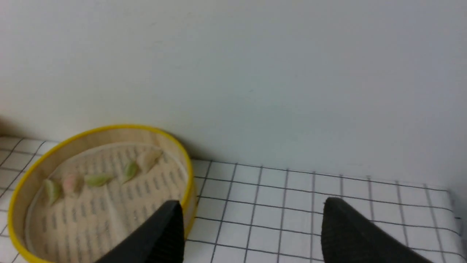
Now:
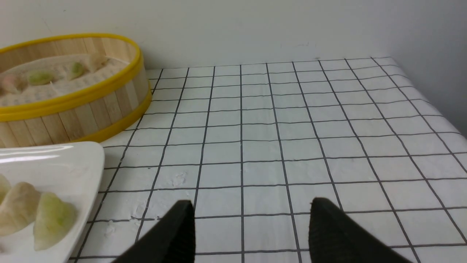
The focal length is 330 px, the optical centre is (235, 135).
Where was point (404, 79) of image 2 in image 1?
[452, 233]
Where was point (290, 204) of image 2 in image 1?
out of view
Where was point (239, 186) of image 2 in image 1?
out of view
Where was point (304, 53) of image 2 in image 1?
[355, 170]
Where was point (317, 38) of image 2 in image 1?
[371, 162]
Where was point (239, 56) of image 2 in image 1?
[287, 162]
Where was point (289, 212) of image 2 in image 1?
out of view
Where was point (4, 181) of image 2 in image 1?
out of view
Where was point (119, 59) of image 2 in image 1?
[171, 154]
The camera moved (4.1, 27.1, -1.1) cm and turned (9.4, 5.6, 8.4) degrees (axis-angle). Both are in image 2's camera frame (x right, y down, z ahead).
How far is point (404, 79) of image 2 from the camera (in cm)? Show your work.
Same point in image 1: (452, 233)
Lens distortion: small
Without the rotation = (452, 233) rotated by (-9.4, -5.6, -8.4) degrees = (434, 256)
Shift in y = 256 − 79 = 177 px
Pixels from centre = 256 − 135 = 121 px
Depth = (focal length × move down − pixels from centre × move ahead) ÷ shift = (330 × 27.1 − 121 × (-1.1)) ÷ 177 = (8943 − (-133.1)) ÷ 177 = 9076.1 ÷ 177 = 51.3 cm
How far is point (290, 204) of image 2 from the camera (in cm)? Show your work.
Same point in image 1: out of view, so can't triangulate
Estimated depth ≈ 31.0 cm
